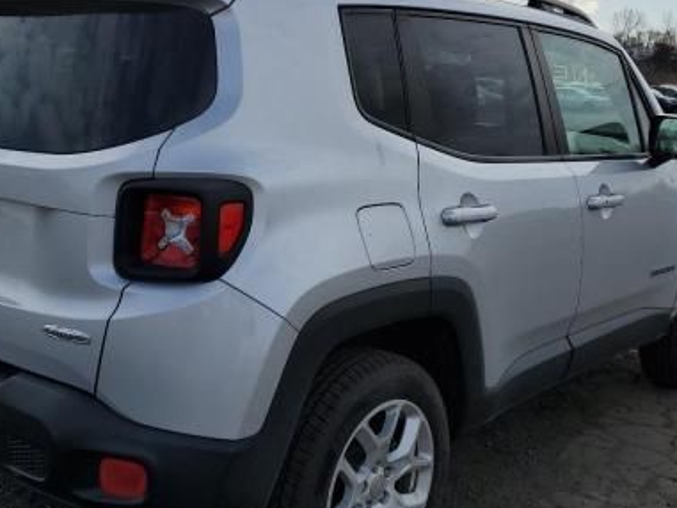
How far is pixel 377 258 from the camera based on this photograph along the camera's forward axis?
265 centimetres

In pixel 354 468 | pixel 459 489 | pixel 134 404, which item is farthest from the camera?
pixel 459 489

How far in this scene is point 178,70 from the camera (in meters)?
2.40

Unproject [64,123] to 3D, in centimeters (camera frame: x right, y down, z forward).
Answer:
(-72, -34, 245)

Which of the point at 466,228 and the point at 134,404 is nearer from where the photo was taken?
the point at 134,404

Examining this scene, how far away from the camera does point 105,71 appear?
2.45 meters

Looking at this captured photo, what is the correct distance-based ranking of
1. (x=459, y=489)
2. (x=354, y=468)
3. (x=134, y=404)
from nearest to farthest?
1. (x=134, y=404)
2. (x=354, y=468)
3. (x=459, y=489)

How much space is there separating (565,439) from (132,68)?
9.25 feet

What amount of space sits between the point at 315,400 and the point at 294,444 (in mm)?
135

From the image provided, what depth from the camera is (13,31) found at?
2.69 metres

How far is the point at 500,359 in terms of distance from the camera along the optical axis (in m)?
3.29

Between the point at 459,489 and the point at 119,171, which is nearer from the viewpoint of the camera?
the point at 119,171

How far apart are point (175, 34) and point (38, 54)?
445 mm

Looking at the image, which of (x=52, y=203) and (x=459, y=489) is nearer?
(x=52, y=203)

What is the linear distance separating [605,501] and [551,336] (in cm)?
72

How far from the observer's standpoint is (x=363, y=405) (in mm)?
2670

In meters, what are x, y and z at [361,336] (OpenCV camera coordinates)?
(0.07, 0.24, 2.82)

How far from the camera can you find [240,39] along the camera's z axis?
8.02 feet

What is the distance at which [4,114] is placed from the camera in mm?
2601

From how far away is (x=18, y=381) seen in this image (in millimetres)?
2426

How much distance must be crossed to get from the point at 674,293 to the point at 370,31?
96.4 inches

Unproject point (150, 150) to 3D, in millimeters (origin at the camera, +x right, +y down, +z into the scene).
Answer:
(-463, -256, 2307)

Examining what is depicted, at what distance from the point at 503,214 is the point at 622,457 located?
63.5 inches
